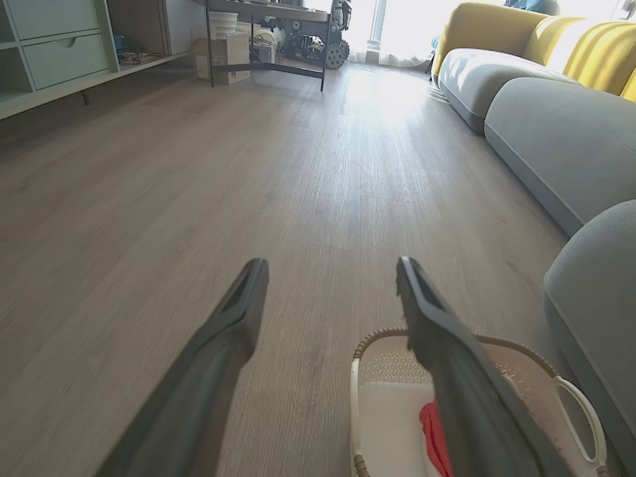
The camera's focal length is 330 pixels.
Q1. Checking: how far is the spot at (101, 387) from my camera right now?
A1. 0.54 meters

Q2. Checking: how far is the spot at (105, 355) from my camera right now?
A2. 0.59 meters

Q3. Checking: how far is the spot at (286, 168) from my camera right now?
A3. 1.23 meters

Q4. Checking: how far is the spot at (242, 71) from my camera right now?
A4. 2.25 meters

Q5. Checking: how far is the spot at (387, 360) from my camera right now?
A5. 0.49 meters

